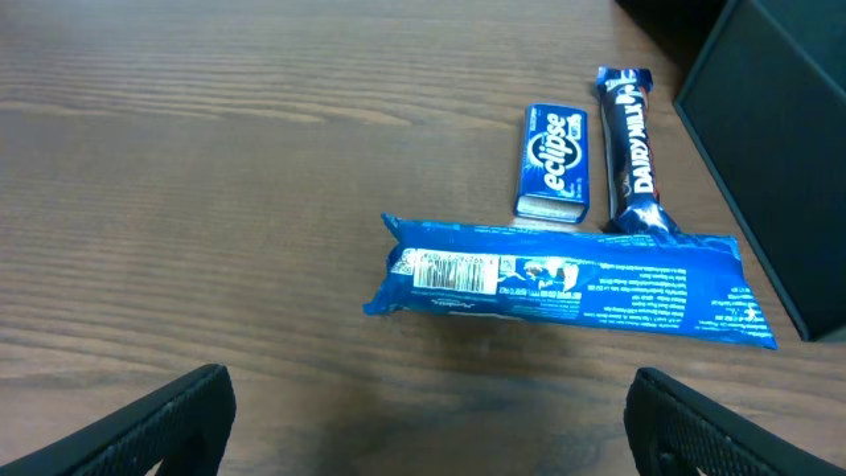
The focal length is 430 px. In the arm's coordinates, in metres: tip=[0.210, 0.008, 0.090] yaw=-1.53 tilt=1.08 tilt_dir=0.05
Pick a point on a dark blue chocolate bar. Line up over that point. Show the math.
Dark blue chocolate bar: at (624, 85)
Where the gripper would land: (426, 463)
Error right in the image ≈ 0.129 m
Error up in the image ≈ 0.217 m
Image right, in the arm's axes = (cos(yaw), sin(yaw)) = (cos(-1.53), sin(-1.53)) = (0.041, -0.999)
Image up, in the arm's axes = (-sin(yaw), cos(yaw)) = (0.999, 0.041)
Move = error right × image right + error up × image up = 0.129 × (0.041, -0.999) + 0.217 × (0.999, 0.041) = (0.222, -0.120) m
New position = tip + move = (0.210, 0.008) + (0.222, -0.120) = (0.432, -0.112) m
Distance to move = √(0.222² + (-0.120)²) = 0.252 m
Lined up to begin with (within 0.02 m)? 0.252 ≥ 0.02, so no
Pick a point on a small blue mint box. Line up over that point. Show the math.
Small blue mint box: at (553, 187)
Where the gripper would land: (426, 463)
Error right in the image ≈ 0.069 m
Error up in the image ≈ 0.132 m
Image right, in the arm's axes = (cos(yaw), sin(yaw)) = (cos(-1.53), sin(-1.53)) = (0.041, -0.999)
Image up, in the arm's axes = (-sin(yaw), cos(yaw)) = (0.999, 0.041)
Move = error right × image right + error up × image up = 0.069 × (0.041, -0.999) + 0.132 × (0.999, 0.041) = (0.135, -0.064) m
New position = tip + move = (0.210, 0.008) + (0.135, -0.064) = (0.345, -0.056) m
Distance to move = √(0.135² + (-0.064)²) = 0.149 m
Lined up to begin with (within 0.02 m)? 0.149 ≥ 0.02, so no
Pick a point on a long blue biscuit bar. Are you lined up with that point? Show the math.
Long blue biscuit bar: at (651, 283)
Where the gripper would land: (426, 463)
Error right in the image ≈ 0.097 m
Error up in the image ≈ 0.064 m
Image right, in the arm's axes = (cos(yaw), sin(yaw)) = (cos(-1.53), sin(-1.53)) = (0.041, -0.999)
Image up, in the arm's axes = (-sin(yaw), cos(yaw)) = (0.999, 0.041)
Move = error right × image right + error up × image up = 0.097 × (0.041, -0.999) + 0.064 × (0.999, 0.041) = (0.068, -0.094) m
New position = tip + move = (0.210, 0.008) + (0.068, -0.094) = (0.278, -0.086) m
Distance to move = √(0.068² + (-0.094)²) = 0.116 m
Lined up (within 0.02 m)? 0.116 ≥ 0.02, so no
